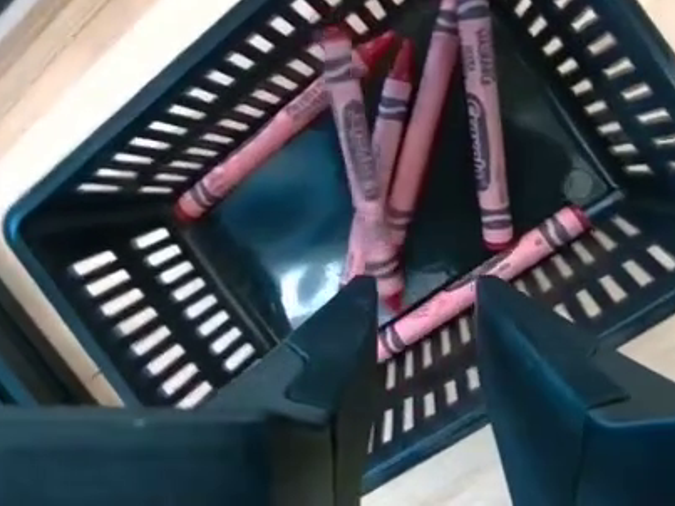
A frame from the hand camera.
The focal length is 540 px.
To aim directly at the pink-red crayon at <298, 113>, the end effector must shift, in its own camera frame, up.
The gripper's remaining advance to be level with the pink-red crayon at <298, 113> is 7.1 cm.
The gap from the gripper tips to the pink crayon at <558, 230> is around 6.4 cm.
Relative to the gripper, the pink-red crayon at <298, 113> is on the left.
